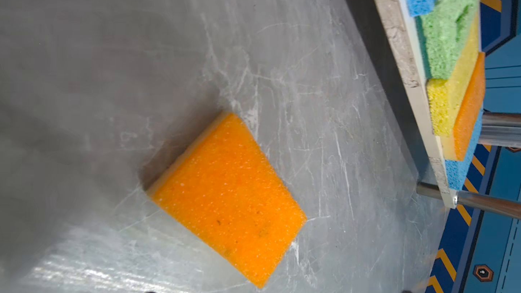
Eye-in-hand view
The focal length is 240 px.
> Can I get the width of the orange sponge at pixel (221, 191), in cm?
The breadth of the orange sponge at pixel (221, 191) is about 6.5 cm.
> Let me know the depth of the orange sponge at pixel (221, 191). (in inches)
In this image, the depth of the orange sponge at pixel (221, 191) is roughly 6.1 in.
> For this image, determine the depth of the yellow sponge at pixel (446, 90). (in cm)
The estimated depth of the yellow sponge at pixel (446, 90) from the camera is 23.0 cm.
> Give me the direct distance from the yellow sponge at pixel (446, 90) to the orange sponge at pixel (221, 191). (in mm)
The distance of the yellow sponge at pixel (446, 90) from the orange sponge at pixel (221, 191) is about 224 mm.
